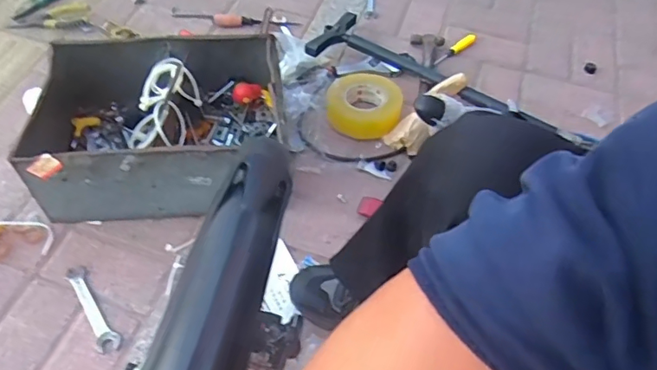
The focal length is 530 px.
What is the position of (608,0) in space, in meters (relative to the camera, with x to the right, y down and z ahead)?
(0.691, -0.455, 1.321)

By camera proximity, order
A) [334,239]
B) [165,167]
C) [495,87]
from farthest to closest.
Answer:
[495,87] → [334,239] → [165,167]

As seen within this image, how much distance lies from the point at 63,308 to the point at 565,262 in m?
0.77

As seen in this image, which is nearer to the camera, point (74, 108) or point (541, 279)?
point (541, 279)

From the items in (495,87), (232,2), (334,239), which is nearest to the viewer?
(334,239)

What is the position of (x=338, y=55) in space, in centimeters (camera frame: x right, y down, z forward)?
(2.2, -28.0, 113.5)

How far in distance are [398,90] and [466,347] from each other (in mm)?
871

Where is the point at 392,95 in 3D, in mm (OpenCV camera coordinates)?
(126, -177, 1047)

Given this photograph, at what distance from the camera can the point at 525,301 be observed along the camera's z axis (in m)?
0.22

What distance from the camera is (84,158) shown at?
76.3 cm

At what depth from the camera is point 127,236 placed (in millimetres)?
882

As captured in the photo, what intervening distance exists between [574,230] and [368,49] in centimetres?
96.4

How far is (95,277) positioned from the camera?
82.8 centimetres

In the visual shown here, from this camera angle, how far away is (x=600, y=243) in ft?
0.70

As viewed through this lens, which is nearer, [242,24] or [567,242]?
[567,242]

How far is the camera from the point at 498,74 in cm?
116.9

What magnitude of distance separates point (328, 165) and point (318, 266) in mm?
224

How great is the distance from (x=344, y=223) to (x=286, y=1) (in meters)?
0.67

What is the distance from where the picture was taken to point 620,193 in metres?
0.21

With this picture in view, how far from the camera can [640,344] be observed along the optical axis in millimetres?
231

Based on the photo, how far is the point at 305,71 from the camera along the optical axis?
1.10 meters

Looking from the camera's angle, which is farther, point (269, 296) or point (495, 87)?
point (495, 87)

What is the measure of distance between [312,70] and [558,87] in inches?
21.09
